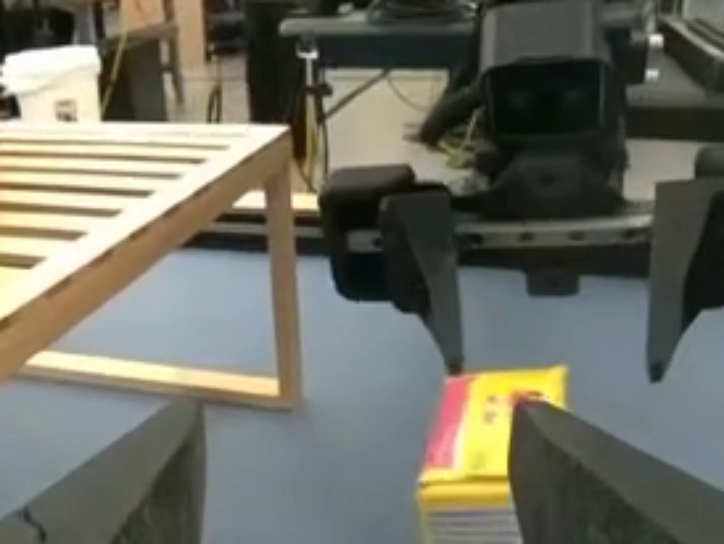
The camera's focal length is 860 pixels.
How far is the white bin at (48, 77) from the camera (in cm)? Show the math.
Physical size ≈ 42.2 cm
Edge pixels: (4, 87), (96, 83)
Size in the image = √((96 − 4)² + (87 − 83)²) = 92 px
Depth = focal length × physical size / size in the image = 860 × 42.2 / 92 = 394.5 cm
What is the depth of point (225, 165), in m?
0.40
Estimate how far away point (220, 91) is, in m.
5.17
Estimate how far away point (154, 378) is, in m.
0.55
